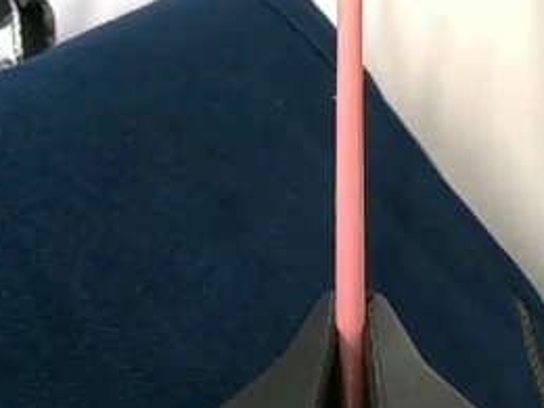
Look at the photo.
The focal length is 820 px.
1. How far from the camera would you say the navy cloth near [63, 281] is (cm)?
16.2
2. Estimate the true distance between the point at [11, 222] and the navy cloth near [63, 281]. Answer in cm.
1.5
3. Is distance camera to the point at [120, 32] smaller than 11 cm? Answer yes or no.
no
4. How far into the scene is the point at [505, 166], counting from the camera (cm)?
38.1
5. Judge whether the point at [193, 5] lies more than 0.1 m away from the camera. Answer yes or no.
yes
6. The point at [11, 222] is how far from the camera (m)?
0.160
